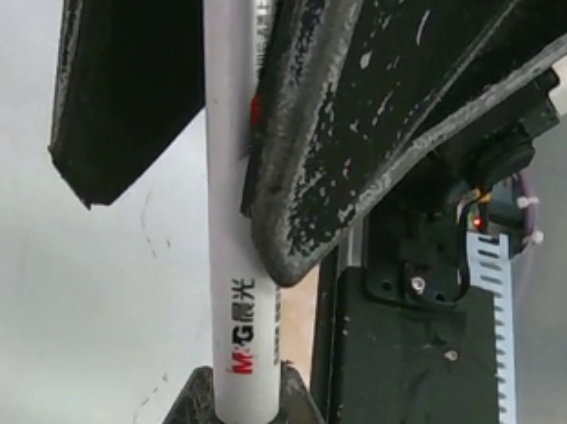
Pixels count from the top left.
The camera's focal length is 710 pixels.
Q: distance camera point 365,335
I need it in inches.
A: 18.6
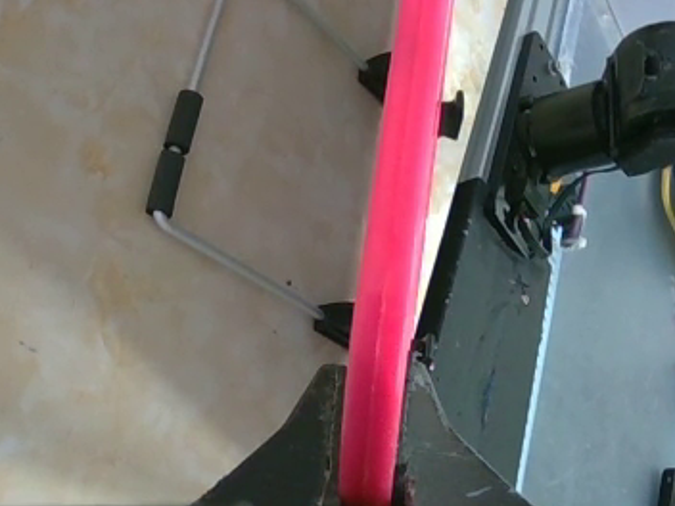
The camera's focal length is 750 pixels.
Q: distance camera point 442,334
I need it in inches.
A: 17.5
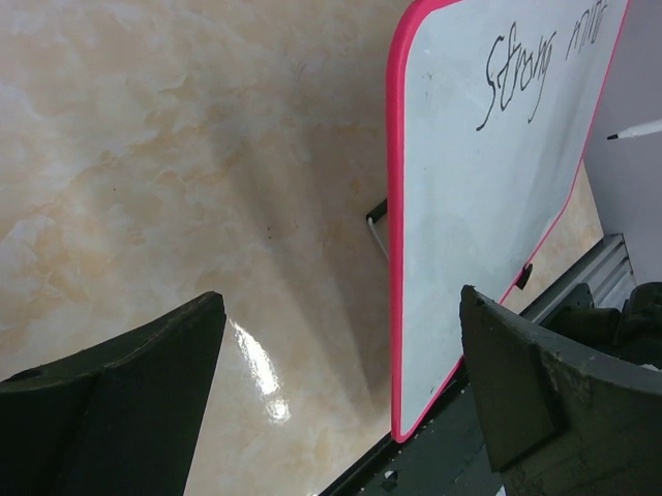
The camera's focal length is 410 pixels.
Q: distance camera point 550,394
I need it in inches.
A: 3.2
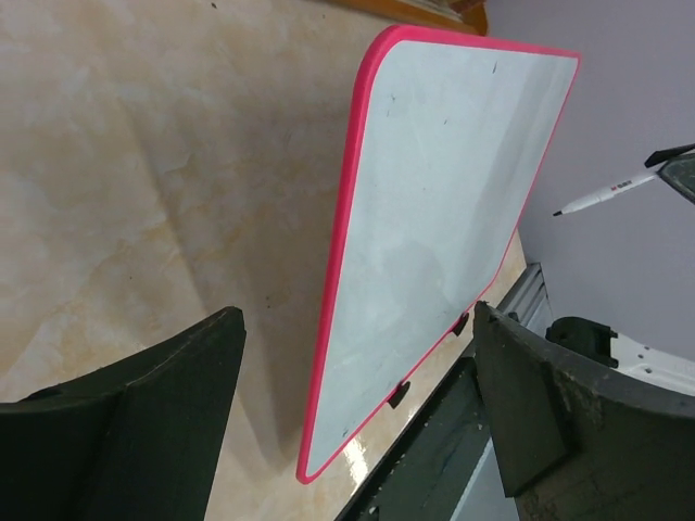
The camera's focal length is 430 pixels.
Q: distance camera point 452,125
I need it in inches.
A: 9.6
